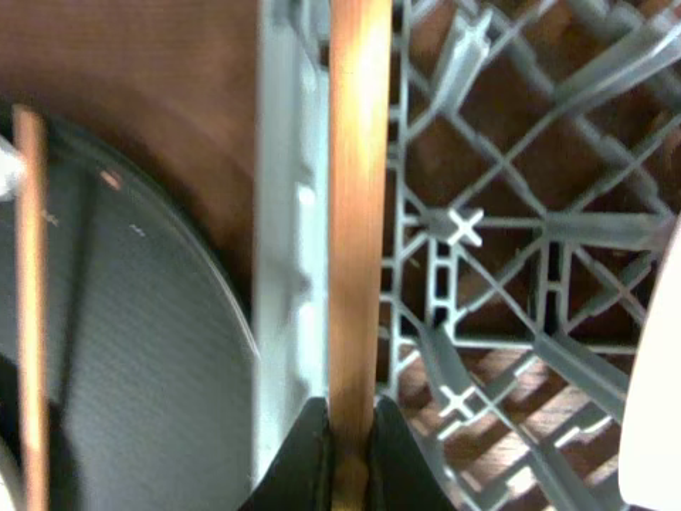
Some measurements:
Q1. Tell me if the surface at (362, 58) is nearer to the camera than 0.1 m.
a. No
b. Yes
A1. b.

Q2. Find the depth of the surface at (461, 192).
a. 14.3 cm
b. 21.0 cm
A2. b.

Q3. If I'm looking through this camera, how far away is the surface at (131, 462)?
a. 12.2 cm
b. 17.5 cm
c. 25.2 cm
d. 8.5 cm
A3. c.

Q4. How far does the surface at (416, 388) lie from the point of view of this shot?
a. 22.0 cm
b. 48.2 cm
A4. a.

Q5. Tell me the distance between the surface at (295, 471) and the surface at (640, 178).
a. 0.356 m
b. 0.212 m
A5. b.

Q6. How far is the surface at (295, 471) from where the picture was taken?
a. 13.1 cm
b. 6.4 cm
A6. b.

